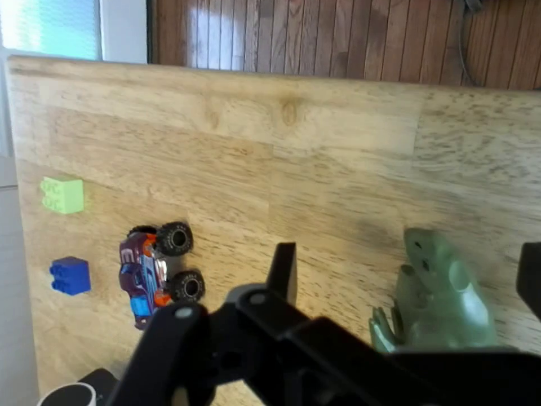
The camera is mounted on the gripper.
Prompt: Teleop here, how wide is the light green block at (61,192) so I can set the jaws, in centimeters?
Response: The light green block at (61,192): about 3.7 centimeters.

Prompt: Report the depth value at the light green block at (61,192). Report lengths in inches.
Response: Looks like 15.4 inches.

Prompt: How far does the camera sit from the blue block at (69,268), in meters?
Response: I'd estimate 0.412 meters.

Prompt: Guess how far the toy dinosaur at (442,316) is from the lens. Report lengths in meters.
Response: Depth: 0.193 meters.

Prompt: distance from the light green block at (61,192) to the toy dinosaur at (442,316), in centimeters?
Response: Somewhere around 37.2 centimeters.

